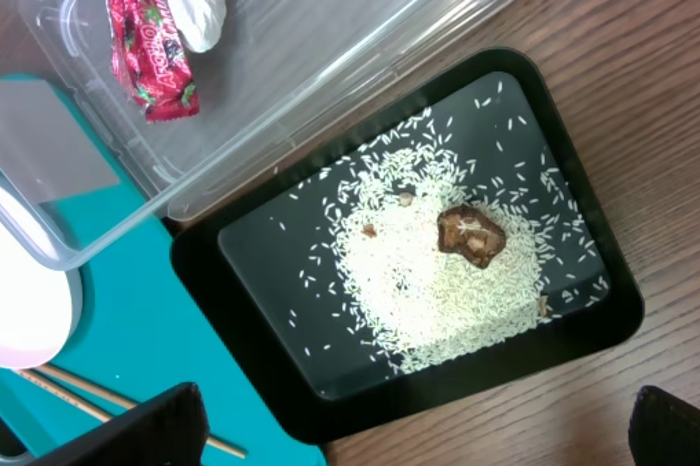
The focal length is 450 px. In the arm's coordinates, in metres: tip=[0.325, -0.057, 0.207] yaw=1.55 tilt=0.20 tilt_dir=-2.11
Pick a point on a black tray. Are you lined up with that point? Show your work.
Black tray: pixel (241, 293)
Going straight down, the gripper lands at: (473, 195)
Error right in the picture ~ -0.176 m
Error up in the picture ~ -0.085 m
Picture right, in the arm's axes = (cos(yaw), sin(yaw)) = (cos(1.55), sin(1.55)) = (0.021, 1.000)
Picture up, in the arm's axes = (-sin(yaw), cos(yaw)) = (-1.000, 0.021)
Move = error right * picture right + error up * picture up = -0.176 * (0.021, 1.000) + (-0.085) * (-1.000, 0.021) = (0.081, -0.178) m
Goal = tip + move = (0.325, -0.057) + (0.081, -0.178) = (0.406, -0.235) m
Length of the move = sqrt(0.081**2 + (-0.178)**2) = 0.196 m
Lined up (within 0.02 m)? 0.196 >= 0.02, so no
